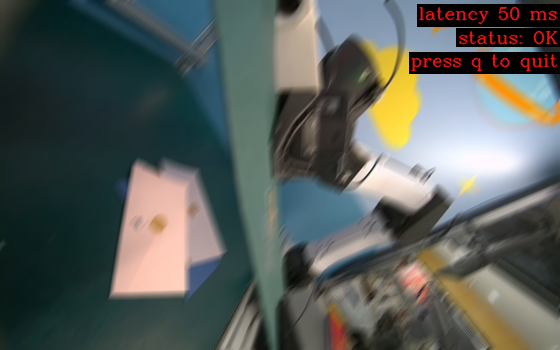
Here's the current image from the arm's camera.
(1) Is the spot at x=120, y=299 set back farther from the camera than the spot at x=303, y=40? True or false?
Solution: true
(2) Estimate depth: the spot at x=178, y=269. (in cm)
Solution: 33.9 centimetres
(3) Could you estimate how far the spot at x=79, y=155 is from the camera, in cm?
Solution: 28.7 centimetres
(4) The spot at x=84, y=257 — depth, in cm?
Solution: 23.9 centimetres
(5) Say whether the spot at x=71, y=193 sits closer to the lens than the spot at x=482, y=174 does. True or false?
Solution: true
